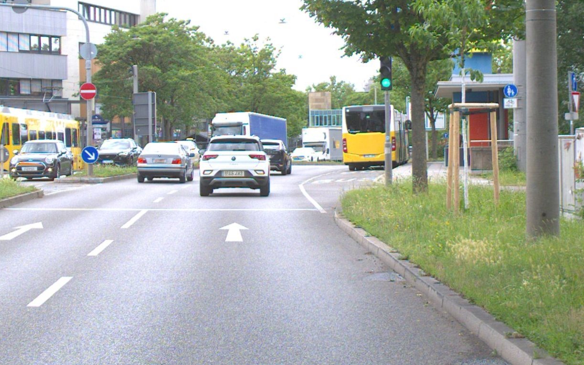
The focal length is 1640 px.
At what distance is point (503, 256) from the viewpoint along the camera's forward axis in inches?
638

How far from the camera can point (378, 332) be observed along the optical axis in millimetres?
12397

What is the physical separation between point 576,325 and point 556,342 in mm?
319

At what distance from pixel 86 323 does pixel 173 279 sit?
398 centimetres

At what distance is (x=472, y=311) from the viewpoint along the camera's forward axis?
13.0 metres

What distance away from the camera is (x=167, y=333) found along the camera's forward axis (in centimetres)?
1232

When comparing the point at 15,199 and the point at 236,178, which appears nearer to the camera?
the point at 15,199

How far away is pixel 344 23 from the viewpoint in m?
30.2

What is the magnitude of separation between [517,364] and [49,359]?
310 centimetres

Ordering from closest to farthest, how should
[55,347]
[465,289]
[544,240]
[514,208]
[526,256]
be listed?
[55,347], [465,289], [526,256], [544,240], [514,208]

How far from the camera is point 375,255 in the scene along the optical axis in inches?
791

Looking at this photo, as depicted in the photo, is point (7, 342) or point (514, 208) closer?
point (7, 342)

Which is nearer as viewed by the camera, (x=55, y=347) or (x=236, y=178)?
(x=55, y=347)

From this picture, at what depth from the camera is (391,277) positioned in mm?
17248

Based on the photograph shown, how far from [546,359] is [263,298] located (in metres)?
5.36

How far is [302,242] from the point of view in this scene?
2252 cm

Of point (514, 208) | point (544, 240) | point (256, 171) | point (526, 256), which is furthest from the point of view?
point (256, 171)

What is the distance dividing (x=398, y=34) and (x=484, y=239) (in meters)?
12.9

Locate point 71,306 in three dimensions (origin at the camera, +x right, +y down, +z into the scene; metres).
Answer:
(-1.92, 1.07, 14.22)

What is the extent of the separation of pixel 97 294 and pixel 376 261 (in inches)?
190

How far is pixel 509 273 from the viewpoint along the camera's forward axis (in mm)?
14923

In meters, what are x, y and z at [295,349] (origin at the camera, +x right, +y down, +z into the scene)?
(0.02, 1.16, 11.46)

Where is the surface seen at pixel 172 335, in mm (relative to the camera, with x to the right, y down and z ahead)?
(-886, 1128, 12138)
